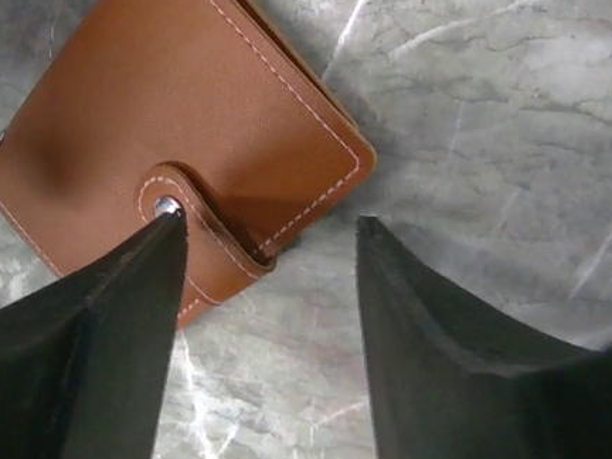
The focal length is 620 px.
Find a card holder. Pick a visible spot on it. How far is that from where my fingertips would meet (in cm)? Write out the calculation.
Where the fingertips would meet: at (267, 226), depth ≈ 14.9 cm
Card holder: at (177, 115), depth ≈ 15.5 cm
Forward = object depth − fingertip depth = 15.5 − 14.9 = 0.6 cm
Right of the fingertips ≈ -2.3 cm
Down from the fingertips ≈ -2.7 cm
Total distance = √(forward² + right² + down²) = √(0.6² + (-2.3)² + (-2.7)²) = 3.6 cm
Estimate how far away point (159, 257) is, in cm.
12.0
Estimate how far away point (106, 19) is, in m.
0.155
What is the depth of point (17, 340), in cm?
7.2
